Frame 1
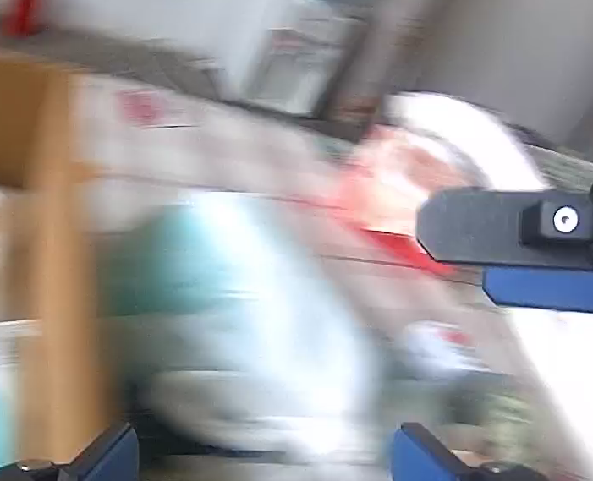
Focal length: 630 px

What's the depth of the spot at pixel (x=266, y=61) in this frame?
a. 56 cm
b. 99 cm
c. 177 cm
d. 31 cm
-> c. 177 cm
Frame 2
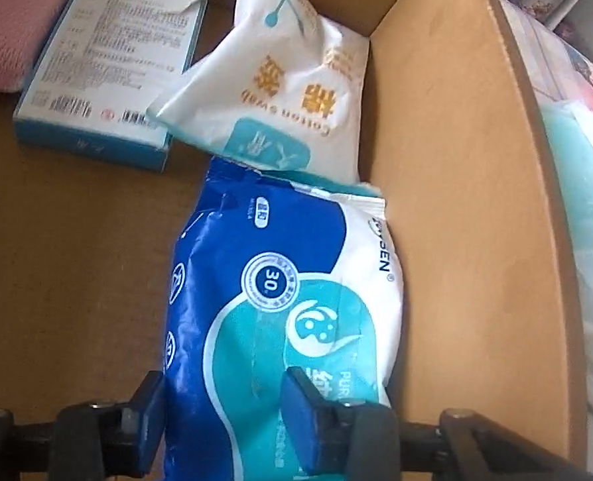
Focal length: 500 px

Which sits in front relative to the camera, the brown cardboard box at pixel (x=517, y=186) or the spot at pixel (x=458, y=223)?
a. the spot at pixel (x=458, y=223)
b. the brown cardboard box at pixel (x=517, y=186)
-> b. the brown cardboard box at pixel (x=517, y=186)
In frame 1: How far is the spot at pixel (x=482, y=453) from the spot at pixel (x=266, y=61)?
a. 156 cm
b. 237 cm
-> a. 156 cm
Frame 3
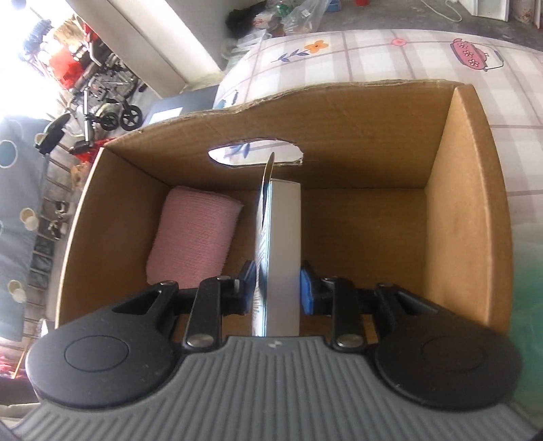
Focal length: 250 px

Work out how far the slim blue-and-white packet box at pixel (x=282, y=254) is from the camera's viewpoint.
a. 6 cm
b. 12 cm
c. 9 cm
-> b. 12 cm
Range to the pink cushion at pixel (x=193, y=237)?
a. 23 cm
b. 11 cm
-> a. 23 cm
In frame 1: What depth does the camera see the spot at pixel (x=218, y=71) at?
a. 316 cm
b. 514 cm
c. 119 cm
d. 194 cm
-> d. 194 cm
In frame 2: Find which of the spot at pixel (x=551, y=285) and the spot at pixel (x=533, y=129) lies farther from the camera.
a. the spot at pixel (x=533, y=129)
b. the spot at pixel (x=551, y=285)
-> a. the spot at pixel (x=533, y=129)
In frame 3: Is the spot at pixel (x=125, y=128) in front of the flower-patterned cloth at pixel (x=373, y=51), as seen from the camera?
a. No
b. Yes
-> a. No
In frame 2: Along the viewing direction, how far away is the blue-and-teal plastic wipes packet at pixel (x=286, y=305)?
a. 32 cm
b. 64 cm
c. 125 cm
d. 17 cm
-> d. 17 cm
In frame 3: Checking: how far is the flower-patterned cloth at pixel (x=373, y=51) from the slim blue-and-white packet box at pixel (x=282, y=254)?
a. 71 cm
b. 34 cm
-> b. 34 cm
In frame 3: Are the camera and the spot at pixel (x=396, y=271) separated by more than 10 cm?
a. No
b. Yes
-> b. Yes
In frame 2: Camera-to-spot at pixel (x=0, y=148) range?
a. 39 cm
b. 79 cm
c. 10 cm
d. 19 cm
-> d. 19 cm
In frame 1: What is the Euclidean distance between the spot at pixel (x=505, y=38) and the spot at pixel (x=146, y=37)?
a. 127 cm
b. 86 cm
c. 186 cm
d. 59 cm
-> a. 127 cm
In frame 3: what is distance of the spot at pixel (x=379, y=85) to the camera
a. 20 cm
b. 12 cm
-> b. 12 cm
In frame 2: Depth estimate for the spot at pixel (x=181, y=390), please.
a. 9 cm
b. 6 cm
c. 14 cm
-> c. 14 cm
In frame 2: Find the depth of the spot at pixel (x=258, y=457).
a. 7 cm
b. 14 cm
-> b. 14 cm
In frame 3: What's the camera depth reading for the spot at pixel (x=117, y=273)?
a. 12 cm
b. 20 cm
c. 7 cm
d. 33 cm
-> b. 20 cm
